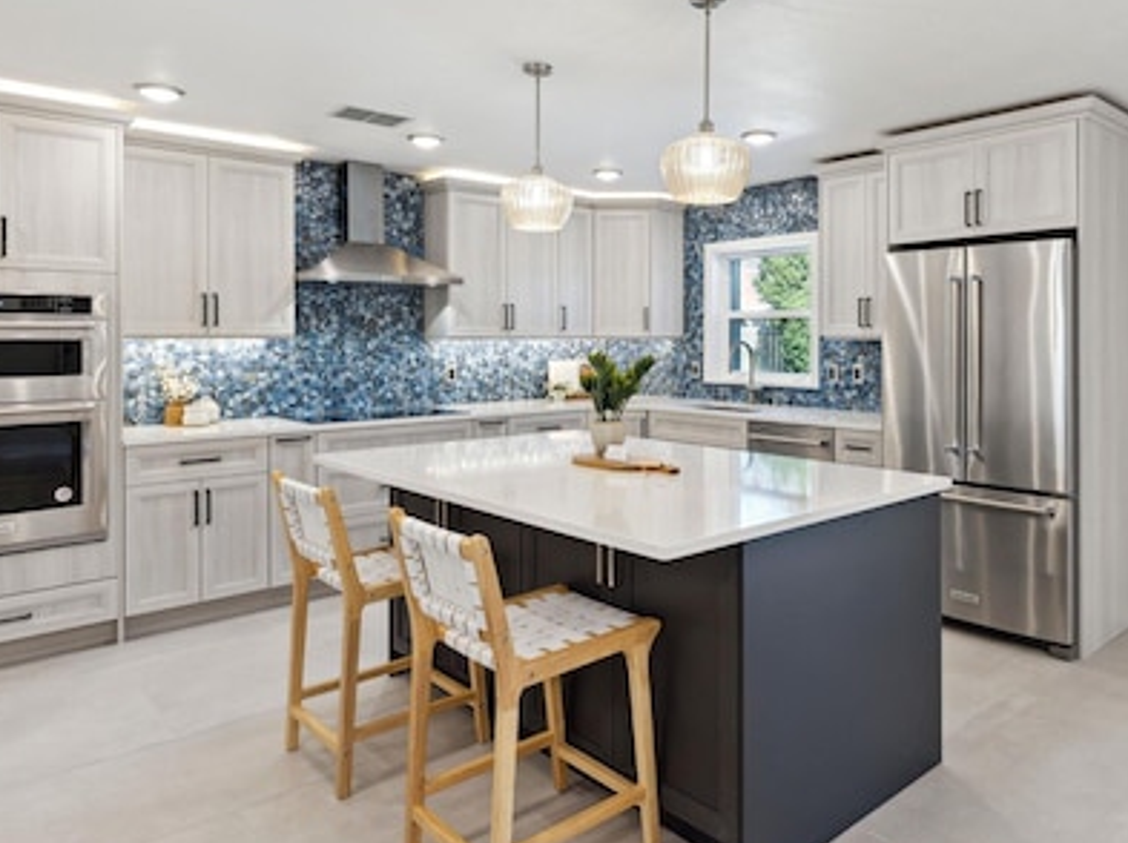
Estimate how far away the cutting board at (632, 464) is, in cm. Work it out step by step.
Edges: (572, 460), (680, 468)
Real size ≈ 37.4 cm
Size in the image = √((680 − 572)² + (468 − 460)²) = 108 px
Focal length ≈ 870 px
Depth = focal length × real size / size in the image = 870 × 37.4 / 108 = 301.3 cm
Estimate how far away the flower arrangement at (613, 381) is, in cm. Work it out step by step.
Edges: (581, 367), (655, 366)
Real size ≈ 27.2 cm
Size in the image = √((655 − 581)² + (367 − 366)²) = 74 px
Depth = focal length × real size / size in the image = 870 × 27.2 / 74 = 319.8 cm
